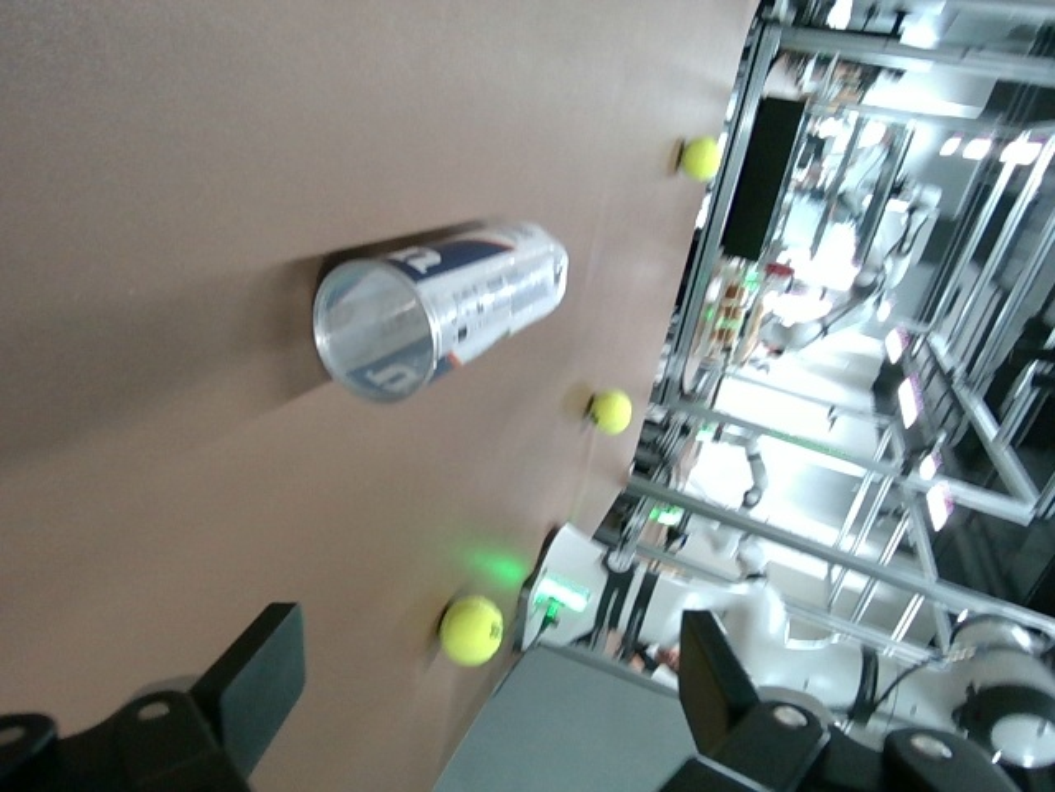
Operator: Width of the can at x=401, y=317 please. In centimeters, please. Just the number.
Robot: 7.4
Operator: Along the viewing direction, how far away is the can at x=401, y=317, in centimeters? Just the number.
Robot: 32.9
